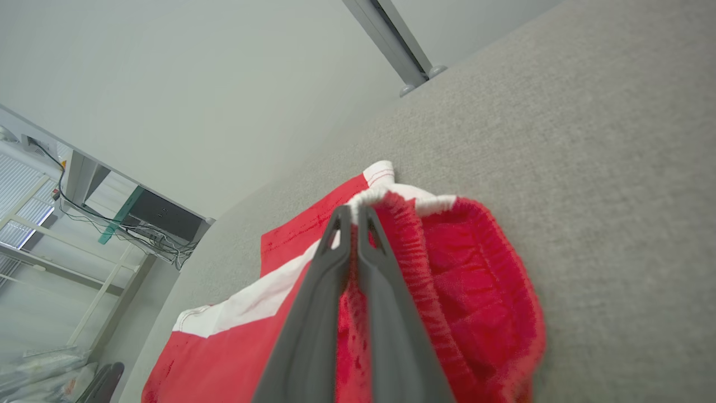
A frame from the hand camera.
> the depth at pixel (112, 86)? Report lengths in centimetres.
67.0 centimetres
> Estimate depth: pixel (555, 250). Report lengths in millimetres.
114 millimetres
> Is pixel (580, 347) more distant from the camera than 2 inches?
Yes
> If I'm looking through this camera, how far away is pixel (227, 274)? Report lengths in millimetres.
338 millimetres
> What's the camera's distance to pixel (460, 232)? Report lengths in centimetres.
13.5 centimetres
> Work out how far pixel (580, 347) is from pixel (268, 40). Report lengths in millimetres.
635 millimetres
